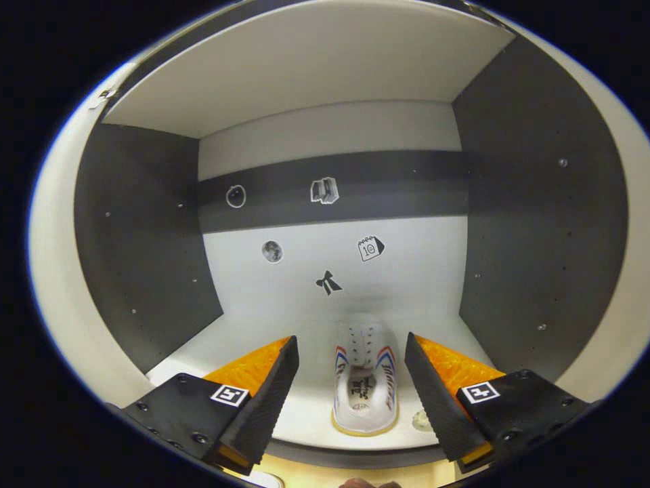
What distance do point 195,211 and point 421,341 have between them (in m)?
0.432

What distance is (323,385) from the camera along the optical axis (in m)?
0.214

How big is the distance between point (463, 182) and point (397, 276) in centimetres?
20.3

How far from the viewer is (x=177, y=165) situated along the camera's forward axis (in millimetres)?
306

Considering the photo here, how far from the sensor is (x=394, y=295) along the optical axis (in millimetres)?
335

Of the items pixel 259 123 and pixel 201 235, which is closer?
pixel 259 123

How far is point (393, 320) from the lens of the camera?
344mm

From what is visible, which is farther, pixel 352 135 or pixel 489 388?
pixel 352 135

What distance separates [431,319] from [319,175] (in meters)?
0.337

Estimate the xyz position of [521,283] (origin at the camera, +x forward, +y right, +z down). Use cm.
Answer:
(14.7, 19.6, 4.5)

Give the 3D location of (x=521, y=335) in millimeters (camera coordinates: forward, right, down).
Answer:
(130, 195, 106)

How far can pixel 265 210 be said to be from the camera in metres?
0.345

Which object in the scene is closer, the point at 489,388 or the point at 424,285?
the point at 489,388

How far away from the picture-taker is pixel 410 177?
290 mm

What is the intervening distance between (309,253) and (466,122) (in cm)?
34.6

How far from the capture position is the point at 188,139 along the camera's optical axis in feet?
1.042

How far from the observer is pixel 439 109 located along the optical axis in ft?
0.829

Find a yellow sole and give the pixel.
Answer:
(364, 383)
